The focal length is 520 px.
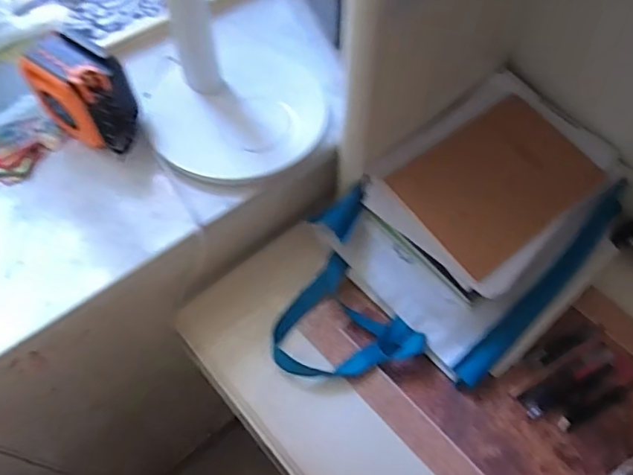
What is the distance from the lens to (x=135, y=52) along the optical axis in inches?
27.45

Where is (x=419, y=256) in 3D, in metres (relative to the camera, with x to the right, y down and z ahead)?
(0.134, 0.025, 0.668)

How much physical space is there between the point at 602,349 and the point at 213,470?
94.8 cm

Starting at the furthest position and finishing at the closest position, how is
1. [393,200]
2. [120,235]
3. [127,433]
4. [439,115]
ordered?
[127,433] → [439,115] → [393,200] → [120,235]

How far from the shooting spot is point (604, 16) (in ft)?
2.554

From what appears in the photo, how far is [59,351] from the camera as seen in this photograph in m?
0.632

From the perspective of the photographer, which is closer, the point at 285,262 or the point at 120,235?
the point at 120,235

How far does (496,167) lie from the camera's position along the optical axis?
0.714 m

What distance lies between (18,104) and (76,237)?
0.861 feet

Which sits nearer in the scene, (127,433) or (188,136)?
(188,136)

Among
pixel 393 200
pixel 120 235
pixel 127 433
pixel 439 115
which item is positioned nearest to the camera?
pixel 120 235

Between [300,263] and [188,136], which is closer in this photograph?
[188,136]

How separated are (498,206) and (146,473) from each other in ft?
3.331

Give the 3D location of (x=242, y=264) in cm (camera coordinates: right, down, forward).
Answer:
(-10.2, 3.8, 73.3)

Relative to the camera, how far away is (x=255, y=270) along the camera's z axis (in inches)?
29.20

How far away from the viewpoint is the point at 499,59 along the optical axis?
75.6cm

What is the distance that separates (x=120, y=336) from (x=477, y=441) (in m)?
0.458

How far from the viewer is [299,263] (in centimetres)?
75.6

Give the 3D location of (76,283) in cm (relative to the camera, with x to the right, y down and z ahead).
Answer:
(-24.4, 4.7, 55.5)

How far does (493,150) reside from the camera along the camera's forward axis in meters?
0.730

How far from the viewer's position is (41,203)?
605 millimetres

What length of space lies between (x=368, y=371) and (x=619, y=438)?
0.307 m

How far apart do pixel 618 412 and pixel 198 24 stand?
671mm
